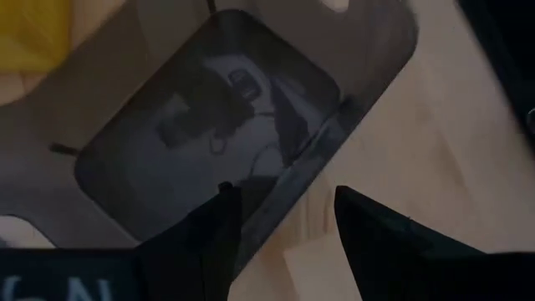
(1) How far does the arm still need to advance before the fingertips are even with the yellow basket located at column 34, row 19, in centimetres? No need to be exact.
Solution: about 9 centimetres
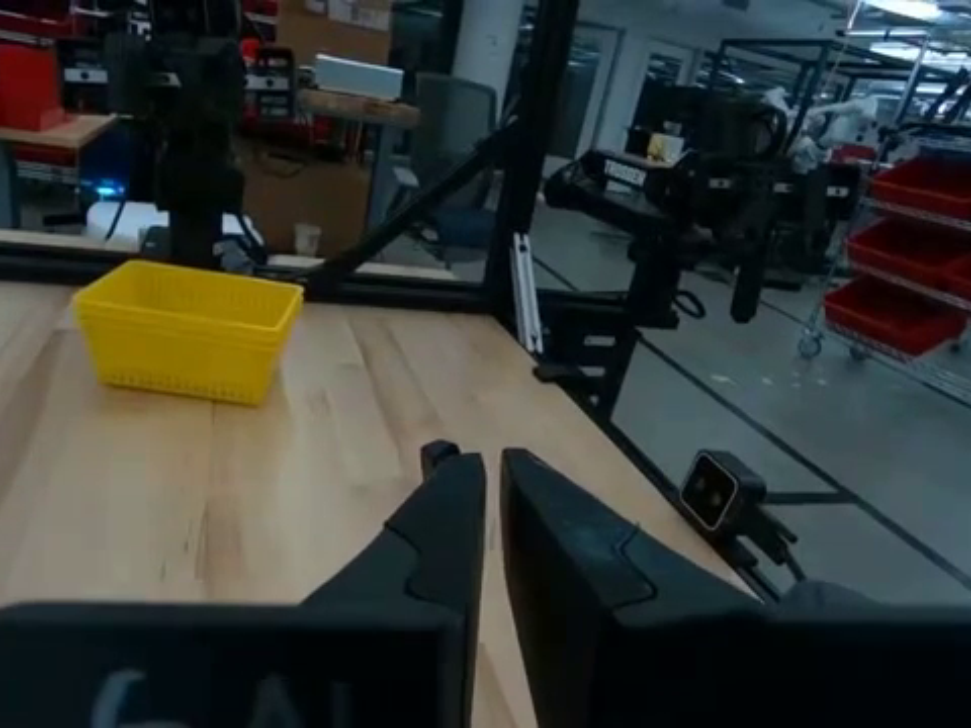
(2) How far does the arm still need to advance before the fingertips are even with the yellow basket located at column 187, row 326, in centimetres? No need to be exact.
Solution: about 37 centimetres
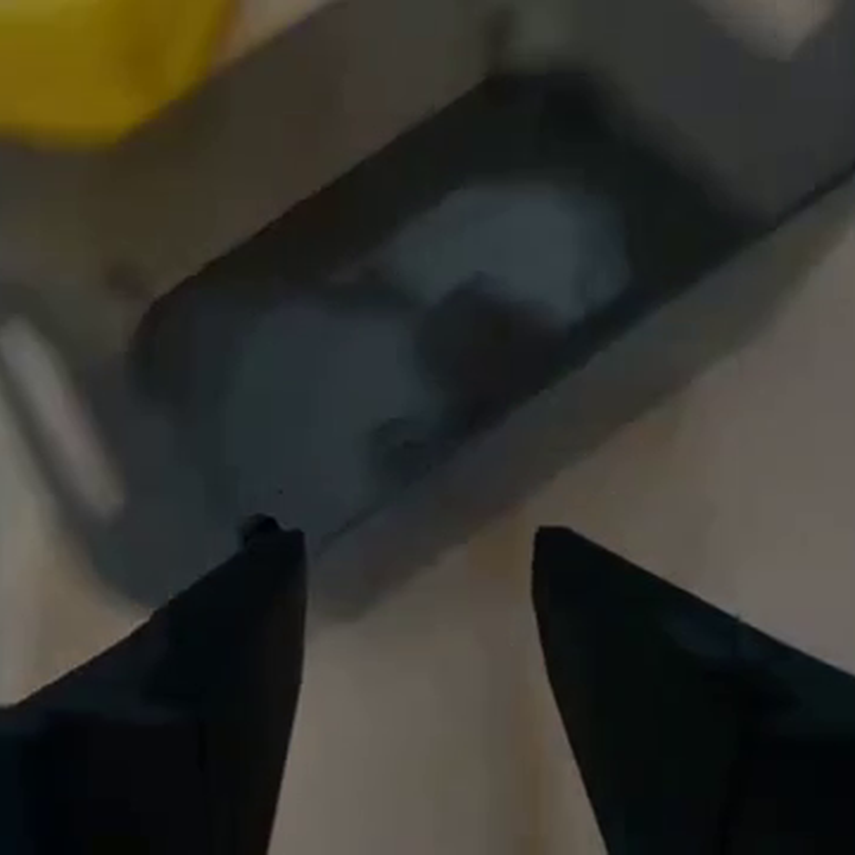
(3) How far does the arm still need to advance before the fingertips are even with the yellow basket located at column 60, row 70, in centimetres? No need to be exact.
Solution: about 16 centimetres
